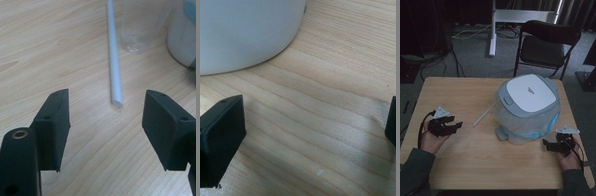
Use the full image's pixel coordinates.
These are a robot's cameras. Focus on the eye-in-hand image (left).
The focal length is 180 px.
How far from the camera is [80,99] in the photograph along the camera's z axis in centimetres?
21.5

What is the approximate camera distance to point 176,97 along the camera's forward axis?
23.1 cm

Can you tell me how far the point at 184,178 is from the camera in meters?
0.18

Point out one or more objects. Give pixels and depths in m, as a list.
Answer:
- white stick [114, 53]: 0.256 m

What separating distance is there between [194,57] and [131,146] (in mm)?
154

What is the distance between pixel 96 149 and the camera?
0.18 metres

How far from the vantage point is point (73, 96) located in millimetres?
216

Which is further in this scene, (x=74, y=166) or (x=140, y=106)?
(x=140, y=106)

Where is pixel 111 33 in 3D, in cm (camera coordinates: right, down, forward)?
(2.1, -10.4, 28.4)

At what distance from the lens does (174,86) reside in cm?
24.2

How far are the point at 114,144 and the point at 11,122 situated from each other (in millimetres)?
113

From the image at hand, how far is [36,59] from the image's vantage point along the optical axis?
24.4 centimetres

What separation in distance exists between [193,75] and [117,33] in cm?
13.3

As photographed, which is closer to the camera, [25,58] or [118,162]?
[118,162]

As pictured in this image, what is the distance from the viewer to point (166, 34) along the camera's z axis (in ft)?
1.00

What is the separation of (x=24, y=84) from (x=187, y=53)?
0.22 m

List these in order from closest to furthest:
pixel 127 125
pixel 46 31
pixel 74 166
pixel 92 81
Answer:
pixel 74 166
pixel 127 125
pixel 92 81
pixel 46 31

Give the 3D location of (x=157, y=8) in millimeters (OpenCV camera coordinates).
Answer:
(70, -105, 210)
